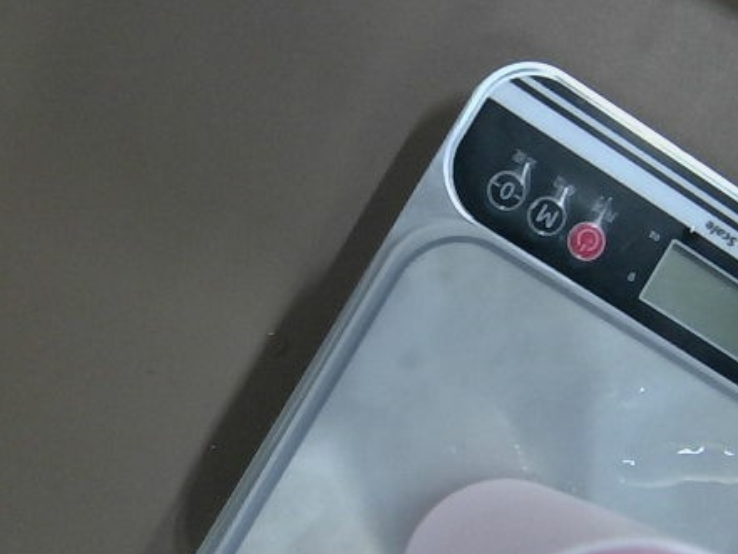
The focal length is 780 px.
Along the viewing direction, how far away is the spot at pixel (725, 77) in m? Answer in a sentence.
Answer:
The distance from the camera to the spot at pixel (725, 77) is 0.260 meters.
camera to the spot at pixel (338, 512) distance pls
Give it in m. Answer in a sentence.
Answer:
The camera's distance to the spot at pixel (338, 512) comes out to 0.218 meters.
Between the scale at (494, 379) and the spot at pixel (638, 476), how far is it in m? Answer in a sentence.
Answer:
As the crow flies, the spot at pixel (638, 476) to the scale at (494, 379) is 0.052 meters.
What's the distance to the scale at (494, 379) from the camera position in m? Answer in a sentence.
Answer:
The scale at (494, 379) lies at roughly 0.220 meters from the camera.
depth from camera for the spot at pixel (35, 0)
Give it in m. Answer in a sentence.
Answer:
The camera is separated from the spot at pixel (35, 0) by 0.236 meters.
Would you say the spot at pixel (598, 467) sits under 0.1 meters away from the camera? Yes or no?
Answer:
No
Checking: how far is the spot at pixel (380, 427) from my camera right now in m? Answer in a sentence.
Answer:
The distance from the camera to the spot at pixel (380, 427) is 0.218 meters.
